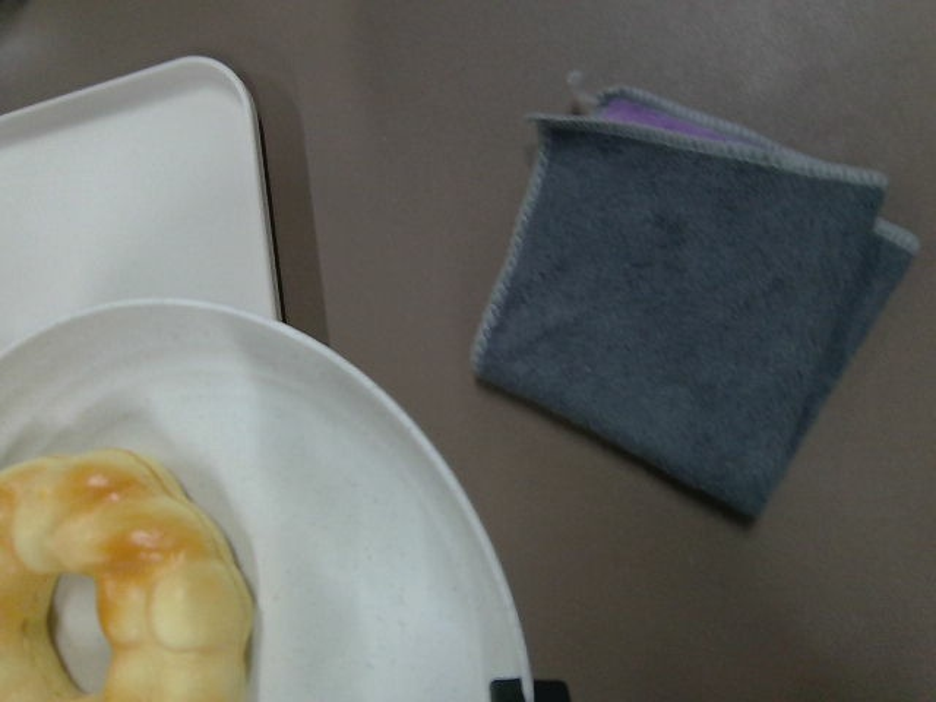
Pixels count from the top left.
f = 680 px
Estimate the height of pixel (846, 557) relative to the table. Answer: Approx. 0 mm.
